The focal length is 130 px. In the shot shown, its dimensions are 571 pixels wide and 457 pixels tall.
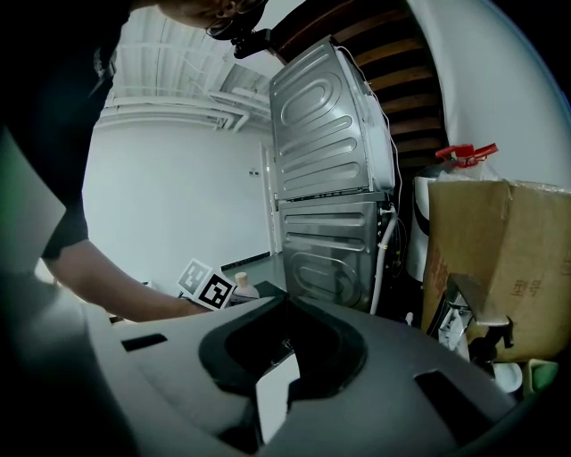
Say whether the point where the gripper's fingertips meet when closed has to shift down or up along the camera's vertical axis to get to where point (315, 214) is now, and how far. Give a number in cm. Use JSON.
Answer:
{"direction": "up", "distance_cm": 11.4}

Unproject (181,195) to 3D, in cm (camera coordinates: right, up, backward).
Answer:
(-139.2, 43.7, -149.4)

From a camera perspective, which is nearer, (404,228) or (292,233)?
(292,233)

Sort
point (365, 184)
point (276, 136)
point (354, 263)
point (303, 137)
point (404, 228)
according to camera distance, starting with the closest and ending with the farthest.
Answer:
point (365, 184) → point (354, 263) → point (303, 137) → point (276, 136) → point (404, 228)

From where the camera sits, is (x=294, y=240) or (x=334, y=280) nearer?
(x=334, y=280)

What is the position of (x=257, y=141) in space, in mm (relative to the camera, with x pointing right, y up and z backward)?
(-524, 1556, -2126)

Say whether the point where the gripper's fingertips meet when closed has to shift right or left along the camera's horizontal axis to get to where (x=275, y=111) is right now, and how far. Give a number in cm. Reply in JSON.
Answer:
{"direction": "left", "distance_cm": 5.8}

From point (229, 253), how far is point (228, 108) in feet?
6.729

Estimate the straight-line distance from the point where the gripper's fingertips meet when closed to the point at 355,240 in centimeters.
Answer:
43.6

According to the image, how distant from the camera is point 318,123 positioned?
0.469m

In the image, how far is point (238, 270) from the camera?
6.375 ft

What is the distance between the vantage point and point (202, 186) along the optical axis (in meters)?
1.658

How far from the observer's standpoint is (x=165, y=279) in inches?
54.59

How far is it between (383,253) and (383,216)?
126 mm

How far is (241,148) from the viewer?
6.434 ft

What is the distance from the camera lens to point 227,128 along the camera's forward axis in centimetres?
171.2

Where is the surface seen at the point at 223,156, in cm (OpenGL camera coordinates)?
(-96.5, 110.2, -180.2)

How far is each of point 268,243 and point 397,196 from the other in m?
2.093

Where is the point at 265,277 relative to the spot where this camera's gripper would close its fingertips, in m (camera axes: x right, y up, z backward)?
(-0.271, -0.572, -1.572)

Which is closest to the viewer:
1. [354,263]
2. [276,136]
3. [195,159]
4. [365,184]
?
[365,184]

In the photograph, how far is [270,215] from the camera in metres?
2.393

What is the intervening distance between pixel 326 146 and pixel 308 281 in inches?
24.68

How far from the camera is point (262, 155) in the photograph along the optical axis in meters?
2.217

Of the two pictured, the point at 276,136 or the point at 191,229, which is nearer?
the point at 276,136

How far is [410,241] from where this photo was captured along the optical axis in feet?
2.680

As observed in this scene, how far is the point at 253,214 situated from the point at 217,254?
33.91 inches

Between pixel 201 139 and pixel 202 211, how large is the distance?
1074 millimetres
